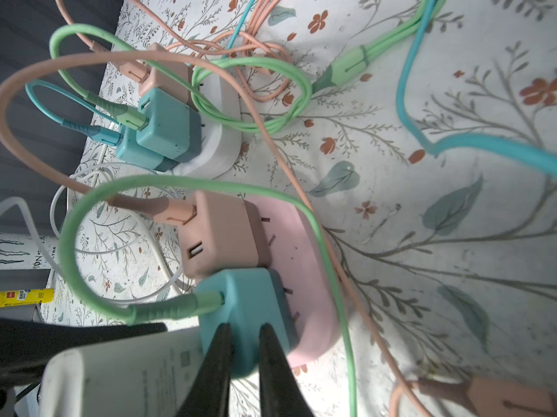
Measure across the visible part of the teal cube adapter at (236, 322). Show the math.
Real size ≈ 4.3 cm
Edges: (200, 333), (288, 307)
Apparent size = √((288 − 200)² + (333 − 307)²) = 92 px
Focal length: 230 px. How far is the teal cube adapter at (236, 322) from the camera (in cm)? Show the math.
Depth = focal length × real size ÷ apparent size = 230 × 4.3 ÷ 92 = 10.8 cm
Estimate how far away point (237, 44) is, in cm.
24.5
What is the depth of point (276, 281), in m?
0.119
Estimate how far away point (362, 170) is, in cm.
14.7
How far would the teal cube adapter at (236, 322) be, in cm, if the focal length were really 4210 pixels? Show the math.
Depth = focal length × real size ÷ apparent size = 4210 × 4.3 ÷ 92 = 196.8 cm
